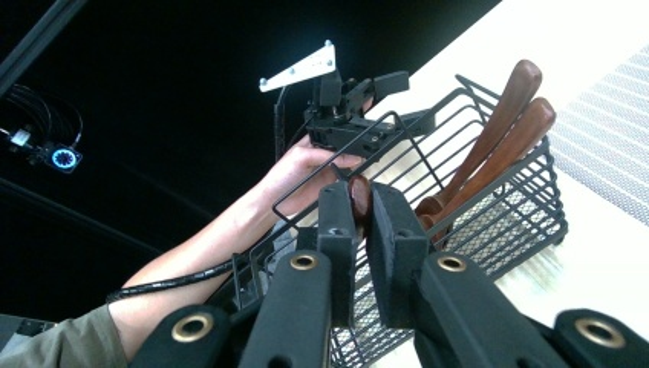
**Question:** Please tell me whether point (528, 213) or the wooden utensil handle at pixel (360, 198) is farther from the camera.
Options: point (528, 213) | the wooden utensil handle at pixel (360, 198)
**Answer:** point (528, 213)

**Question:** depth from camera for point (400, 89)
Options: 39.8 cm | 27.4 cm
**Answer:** 39.8 cm

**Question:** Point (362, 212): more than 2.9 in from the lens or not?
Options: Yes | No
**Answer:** Yes

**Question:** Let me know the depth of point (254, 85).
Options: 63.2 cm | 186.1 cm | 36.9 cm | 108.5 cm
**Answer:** 108.5 cm

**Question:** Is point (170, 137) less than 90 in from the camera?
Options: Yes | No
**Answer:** Yes

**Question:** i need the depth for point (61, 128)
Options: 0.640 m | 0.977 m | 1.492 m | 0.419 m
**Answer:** 0.977 m

